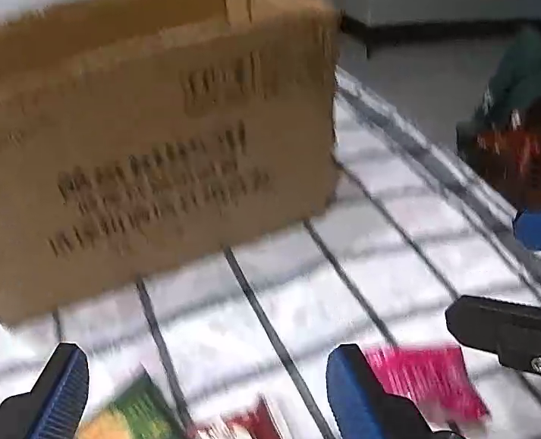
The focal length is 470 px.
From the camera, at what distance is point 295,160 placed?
0.924 ft

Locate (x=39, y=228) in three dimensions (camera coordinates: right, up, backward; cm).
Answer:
(-11.9, -0.4, -22.2)

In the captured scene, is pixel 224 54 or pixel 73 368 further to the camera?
pixel 224 54

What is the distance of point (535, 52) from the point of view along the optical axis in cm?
44.3

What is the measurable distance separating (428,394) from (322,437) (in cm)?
5.7

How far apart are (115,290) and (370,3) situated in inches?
87.72

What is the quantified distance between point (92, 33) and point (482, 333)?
31.0cm

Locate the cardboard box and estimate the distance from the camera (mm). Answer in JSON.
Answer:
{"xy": [130, 142], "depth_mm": 218}

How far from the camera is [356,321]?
26.8 cm

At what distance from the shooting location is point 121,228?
9.81 inches

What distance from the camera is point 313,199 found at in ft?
1.03

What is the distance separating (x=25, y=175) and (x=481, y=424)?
26.7cm

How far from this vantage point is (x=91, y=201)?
228mm

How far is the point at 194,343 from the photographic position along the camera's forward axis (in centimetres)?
25.6

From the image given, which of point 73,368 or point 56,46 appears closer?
point 73,368

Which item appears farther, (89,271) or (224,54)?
(89,271)

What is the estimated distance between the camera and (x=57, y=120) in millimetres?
191

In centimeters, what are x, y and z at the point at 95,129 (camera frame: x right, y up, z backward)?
(-8.1, 4.3, -20.4)
